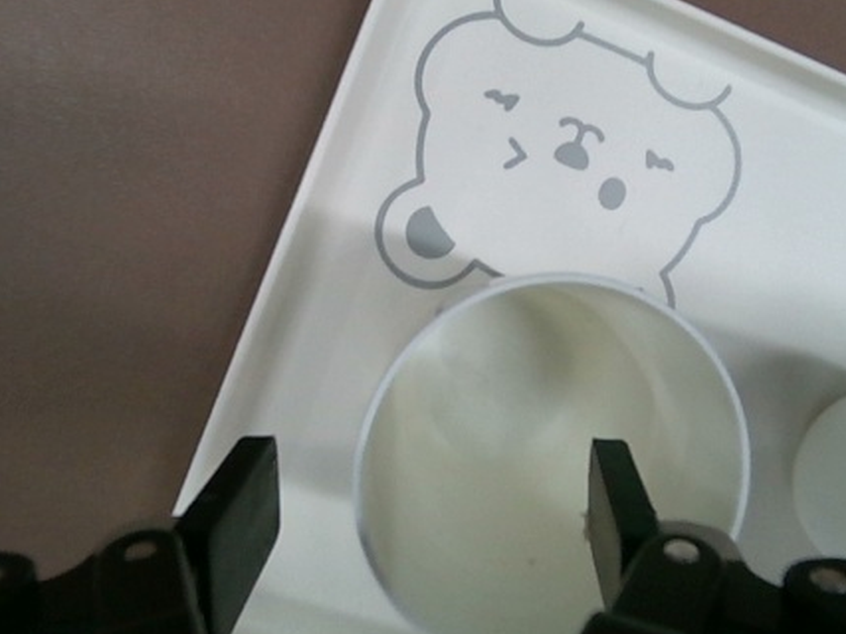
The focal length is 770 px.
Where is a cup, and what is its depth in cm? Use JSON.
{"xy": [488, 413], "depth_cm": 22.2}
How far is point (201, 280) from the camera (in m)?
0.217
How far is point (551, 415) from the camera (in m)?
0.223
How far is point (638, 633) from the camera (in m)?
0.088
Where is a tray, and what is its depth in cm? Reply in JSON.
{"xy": [541, 115], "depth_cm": 22.6}
